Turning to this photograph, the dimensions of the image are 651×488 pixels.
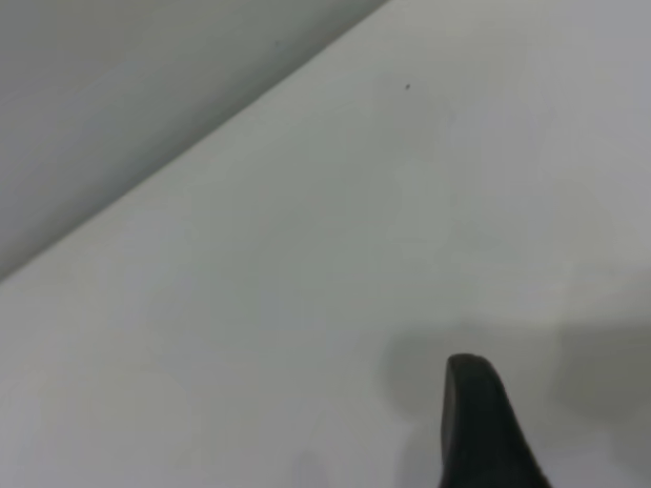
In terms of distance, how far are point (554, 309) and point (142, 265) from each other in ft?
0.473

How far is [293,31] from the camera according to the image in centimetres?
26.5

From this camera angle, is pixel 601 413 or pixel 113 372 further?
pixel 113 372

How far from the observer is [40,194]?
26.4 cm

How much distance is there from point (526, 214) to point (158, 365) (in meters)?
0.135

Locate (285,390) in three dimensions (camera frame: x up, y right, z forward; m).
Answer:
(-0.048, -0.013, 0.211)

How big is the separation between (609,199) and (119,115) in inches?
7.07

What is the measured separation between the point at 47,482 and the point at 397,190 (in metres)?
0.157

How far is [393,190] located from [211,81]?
95mm

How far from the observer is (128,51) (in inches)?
9.19

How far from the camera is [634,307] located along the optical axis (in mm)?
190

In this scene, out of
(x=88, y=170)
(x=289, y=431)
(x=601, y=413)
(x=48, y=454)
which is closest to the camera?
(x=601, y=413)

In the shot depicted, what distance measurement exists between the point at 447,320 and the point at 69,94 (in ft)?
0.509

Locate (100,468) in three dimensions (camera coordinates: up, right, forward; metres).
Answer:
(-0.076, -0.076, 0.221)

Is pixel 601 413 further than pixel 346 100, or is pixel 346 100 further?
pixel 346 100

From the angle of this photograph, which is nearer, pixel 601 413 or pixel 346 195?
pixel 601 413

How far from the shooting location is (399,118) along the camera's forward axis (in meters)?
0.227

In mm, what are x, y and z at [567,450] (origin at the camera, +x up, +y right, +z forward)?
(-59, 69, 184)

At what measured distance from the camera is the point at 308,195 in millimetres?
228

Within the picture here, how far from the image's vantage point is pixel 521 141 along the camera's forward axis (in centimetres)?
21.3

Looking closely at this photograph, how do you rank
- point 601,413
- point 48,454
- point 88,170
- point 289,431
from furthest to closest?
1. point 88,170
2. point 48,454
3. point 289,431
4. point 601,413

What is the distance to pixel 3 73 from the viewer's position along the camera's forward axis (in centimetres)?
21.6

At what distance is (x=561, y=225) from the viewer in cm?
20.2
